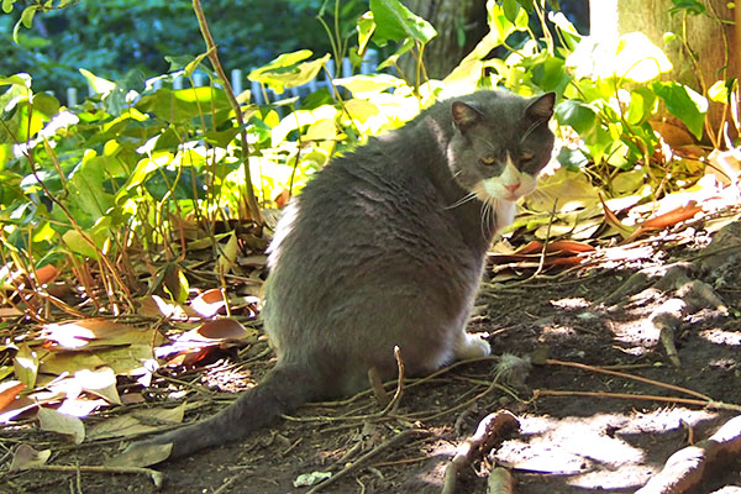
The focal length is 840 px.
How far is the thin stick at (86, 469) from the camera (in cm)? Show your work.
Edges: (30, 467), (163, 484)
Real span ≈ 36.4 cm
Span in pixels = sqrt((163 - 30)^2 + (484 - 467)^2) = 134 px
Depth = focal length * real span / span in pixels = 840 * 36.4 / 134 = 228.2 cm
